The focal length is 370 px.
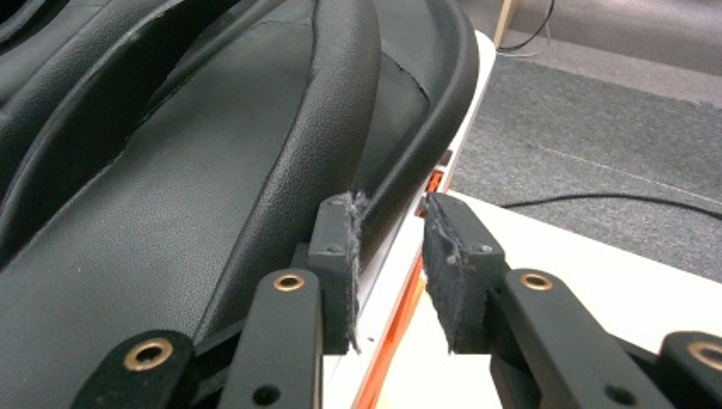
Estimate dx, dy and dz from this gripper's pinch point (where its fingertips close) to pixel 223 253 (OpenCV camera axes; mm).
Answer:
(-56, 10, 15)

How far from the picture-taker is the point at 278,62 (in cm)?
17.2

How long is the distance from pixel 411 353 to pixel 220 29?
0.803 ft

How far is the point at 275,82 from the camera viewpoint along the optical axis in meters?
0.166

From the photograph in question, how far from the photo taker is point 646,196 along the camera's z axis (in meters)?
1.030

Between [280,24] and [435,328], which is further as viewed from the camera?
[435,328]

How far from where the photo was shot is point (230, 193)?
14.0 cm

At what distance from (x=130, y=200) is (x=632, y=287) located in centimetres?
34.6

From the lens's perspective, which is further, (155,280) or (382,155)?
(382,155)

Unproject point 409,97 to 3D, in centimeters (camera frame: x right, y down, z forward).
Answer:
(2.2, -4.7, 16.5)

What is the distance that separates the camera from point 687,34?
1355mm

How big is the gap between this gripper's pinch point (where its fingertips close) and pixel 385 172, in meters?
0.036

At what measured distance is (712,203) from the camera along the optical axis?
1003mm

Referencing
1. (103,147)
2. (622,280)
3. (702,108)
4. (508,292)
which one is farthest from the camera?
(702,108)

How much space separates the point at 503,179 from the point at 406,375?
3.072 feet

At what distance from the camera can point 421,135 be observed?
0.496 feet

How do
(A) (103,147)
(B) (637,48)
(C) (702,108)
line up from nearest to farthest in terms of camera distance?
(A) (103,147), (C) (702,108), (B) (637,48)

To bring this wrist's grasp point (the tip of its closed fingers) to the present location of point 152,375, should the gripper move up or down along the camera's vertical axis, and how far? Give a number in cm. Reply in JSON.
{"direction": "down", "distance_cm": 1.8}

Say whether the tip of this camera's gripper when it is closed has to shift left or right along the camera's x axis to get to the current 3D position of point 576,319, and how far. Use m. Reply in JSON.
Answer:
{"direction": "right", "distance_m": 0.027}

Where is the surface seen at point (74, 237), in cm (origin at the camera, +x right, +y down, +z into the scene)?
(-10.3, 1.2, 13.2)

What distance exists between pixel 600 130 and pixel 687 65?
0.460 m

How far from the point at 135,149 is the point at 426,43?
0.141 meters

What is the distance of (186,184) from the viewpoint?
5.57 inches

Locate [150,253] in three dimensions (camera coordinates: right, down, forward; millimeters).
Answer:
(-73, 17, 129)

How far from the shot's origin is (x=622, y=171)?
1078mm

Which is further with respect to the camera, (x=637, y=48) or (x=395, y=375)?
(x=637, y=48)
